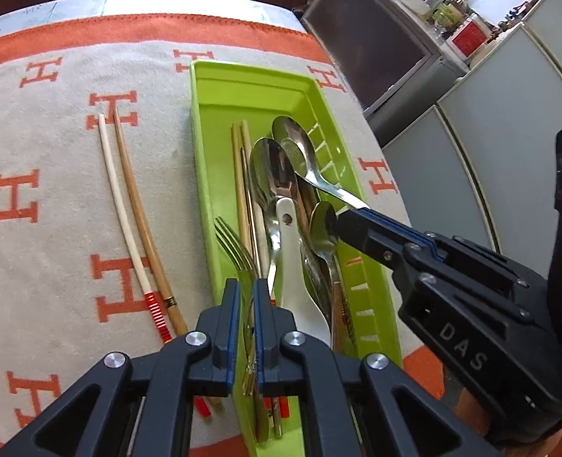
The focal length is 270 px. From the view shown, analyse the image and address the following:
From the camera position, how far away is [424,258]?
10.3 cm

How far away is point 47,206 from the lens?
0.441 feet

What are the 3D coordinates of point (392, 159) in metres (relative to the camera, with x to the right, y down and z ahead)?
(0.301, -0.177, 0.655)

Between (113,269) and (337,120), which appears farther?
(337,120)

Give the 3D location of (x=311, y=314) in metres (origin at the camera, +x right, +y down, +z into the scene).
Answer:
(0.023, 0.060, 0.181)

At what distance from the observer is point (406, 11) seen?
0.48 m

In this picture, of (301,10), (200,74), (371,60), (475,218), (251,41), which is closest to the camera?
(200,74)

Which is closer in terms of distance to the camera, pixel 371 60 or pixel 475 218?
pixel 475 218

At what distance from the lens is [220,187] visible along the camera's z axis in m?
0.20

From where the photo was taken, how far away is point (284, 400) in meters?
0.16

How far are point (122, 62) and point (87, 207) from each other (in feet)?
0.54

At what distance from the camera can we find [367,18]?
0.60m

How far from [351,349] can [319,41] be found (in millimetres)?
949

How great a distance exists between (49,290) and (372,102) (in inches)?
31.05

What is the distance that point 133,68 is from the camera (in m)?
0.20

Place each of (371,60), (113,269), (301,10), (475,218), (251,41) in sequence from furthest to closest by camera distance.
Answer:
(301,10), (371,60), (475,218), (251,41), (113,269)

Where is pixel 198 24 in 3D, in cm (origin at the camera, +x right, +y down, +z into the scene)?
(-10.0, -26.4, 25.9)

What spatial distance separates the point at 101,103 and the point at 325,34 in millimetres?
878

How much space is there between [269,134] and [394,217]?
0.518 feet

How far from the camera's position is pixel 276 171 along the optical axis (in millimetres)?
194

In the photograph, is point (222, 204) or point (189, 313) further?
point (222, 204)

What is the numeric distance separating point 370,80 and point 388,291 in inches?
27.27

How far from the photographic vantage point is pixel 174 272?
0.16m
